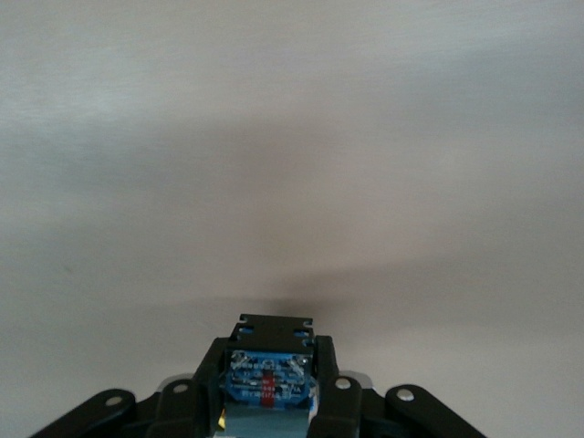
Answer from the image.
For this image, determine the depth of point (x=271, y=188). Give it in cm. About 15.8 cm.
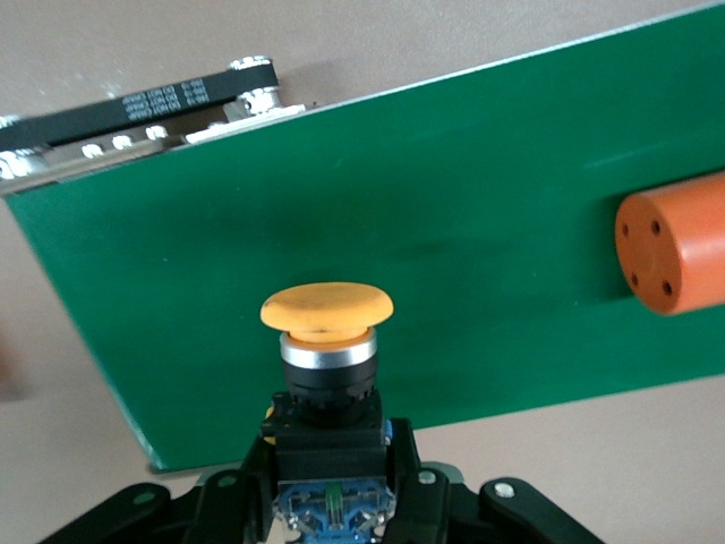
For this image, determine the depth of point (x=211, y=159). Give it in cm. About 16.7 cm.
